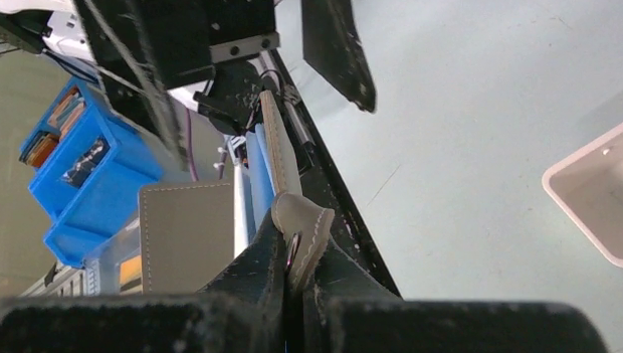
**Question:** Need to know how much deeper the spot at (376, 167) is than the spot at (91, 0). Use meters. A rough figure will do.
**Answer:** 0.37

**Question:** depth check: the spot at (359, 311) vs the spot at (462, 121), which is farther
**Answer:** spot at (462, 121)

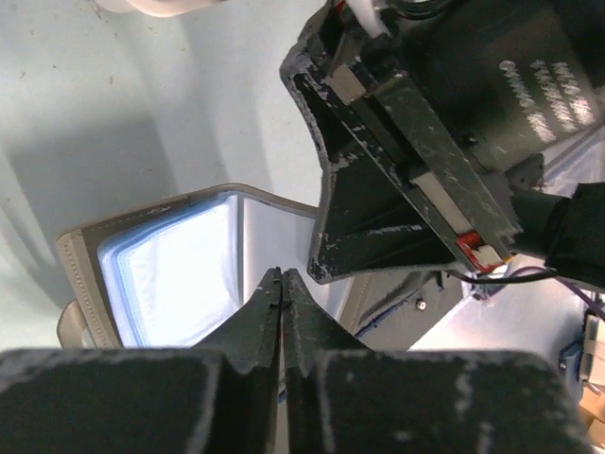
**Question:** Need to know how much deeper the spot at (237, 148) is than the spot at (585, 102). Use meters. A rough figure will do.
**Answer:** 0.13

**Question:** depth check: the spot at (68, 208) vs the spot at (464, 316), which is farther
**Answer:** spot at (464, 316)

